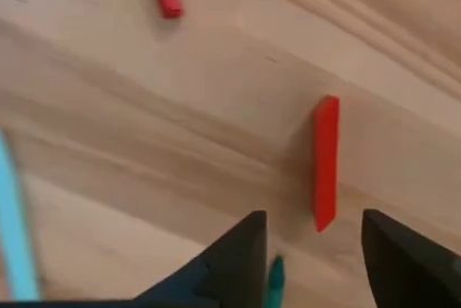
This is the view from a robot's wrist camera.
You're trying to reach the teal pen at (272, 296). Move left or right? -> left
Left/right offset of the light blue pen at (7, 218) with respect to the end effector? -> left: 4.9 inches
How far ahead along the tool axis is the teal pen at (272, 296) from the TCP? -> 1.3 inches
